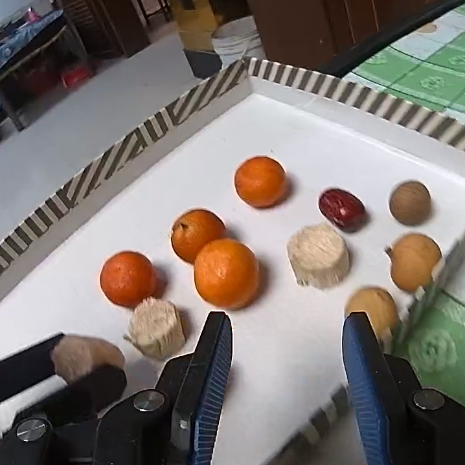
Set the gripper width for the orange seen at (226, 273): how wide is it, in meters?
~0.033 m
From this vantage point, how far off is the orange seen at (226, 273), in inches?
~7.3 in
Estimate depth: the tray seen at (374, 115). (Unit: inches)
~9.7 in
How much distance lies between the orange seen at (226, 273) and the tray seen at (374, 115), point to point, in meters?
~0.140 m
